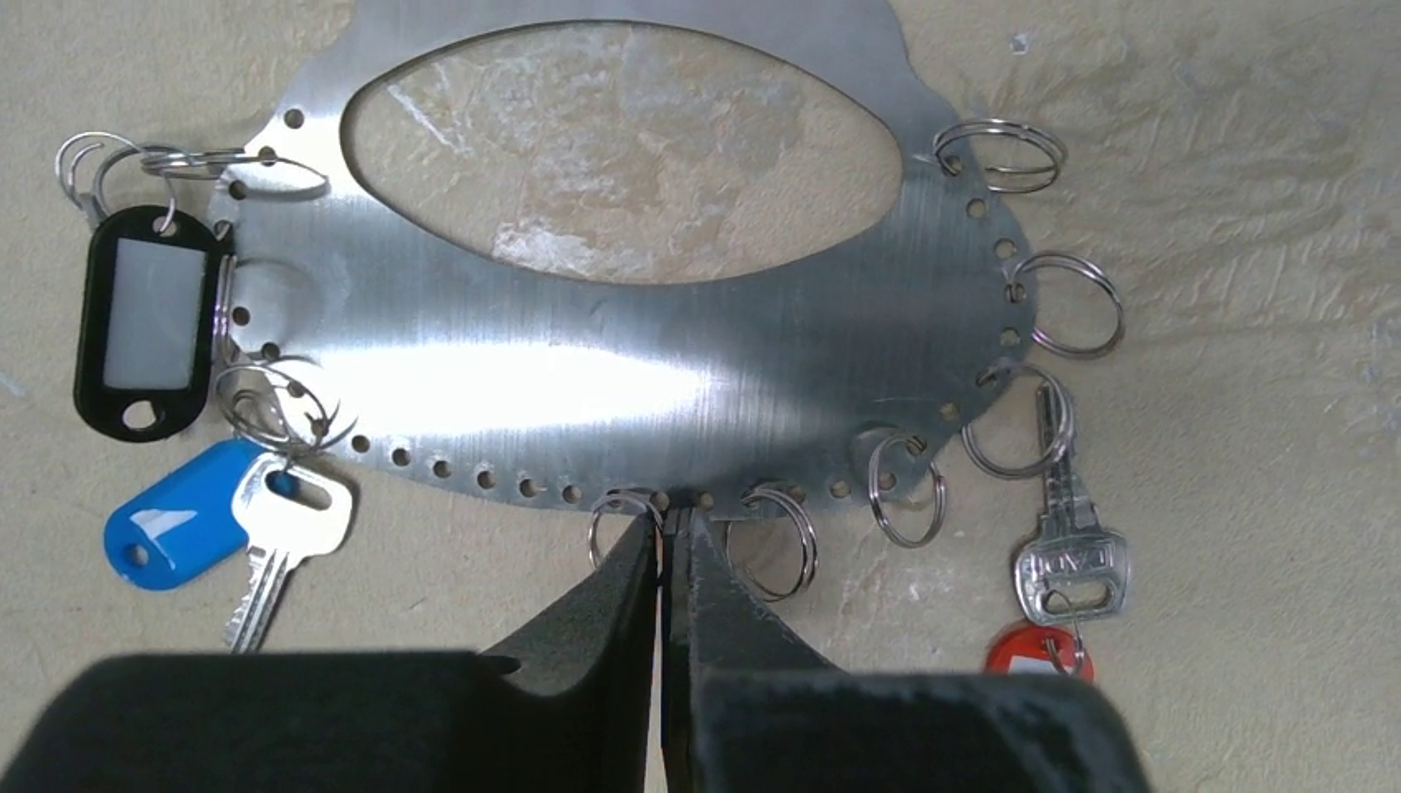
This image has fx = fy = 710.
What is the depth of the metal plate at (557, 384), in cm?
15.1
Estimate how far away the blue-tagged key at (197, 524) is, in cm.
16.1
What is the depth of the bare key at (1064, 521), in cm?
15.6
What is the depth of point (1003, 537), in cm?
15.3
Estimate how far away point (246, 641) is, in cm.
16.6
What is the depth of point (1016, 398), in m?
0.148
